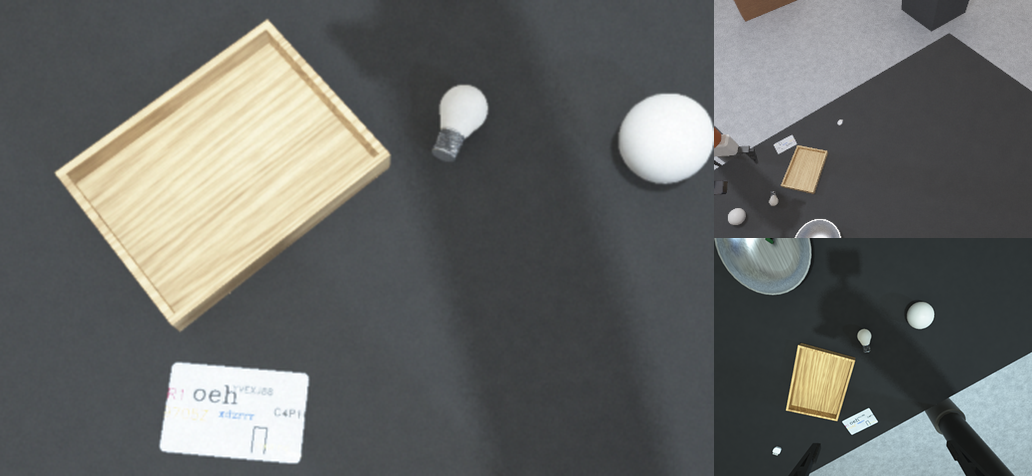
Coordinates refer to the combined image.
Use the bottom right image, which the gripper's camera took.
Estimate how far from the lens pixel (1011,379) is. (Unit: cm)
148.7 cm
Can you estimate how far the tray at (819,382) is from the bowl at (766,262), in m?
0.278 m
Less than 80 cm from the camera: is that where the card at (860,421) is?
yes
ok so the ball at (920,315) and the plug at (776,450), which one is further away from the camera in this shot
the plug
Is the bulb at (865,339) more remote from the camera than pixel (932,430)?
no
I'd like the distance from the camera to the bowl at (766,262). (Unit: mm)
328 mm
